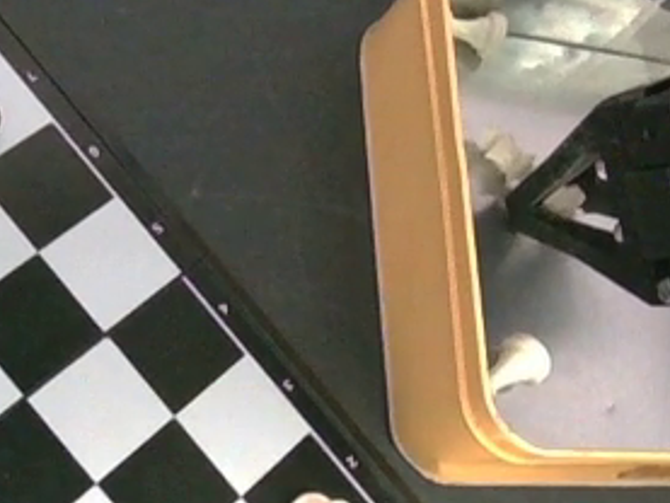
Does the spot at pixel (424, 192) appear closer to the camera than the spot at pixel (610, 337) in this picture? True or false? True
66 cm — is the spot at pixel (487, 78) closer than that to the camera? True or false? True
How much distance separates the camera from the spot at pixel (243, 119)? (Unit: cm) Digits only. 34.3
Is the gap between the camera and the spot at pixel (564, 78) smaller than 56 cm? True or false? True
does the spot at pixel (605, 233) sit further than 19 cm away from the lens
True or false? True
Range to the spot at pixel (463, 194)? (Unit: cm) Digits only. 30.2
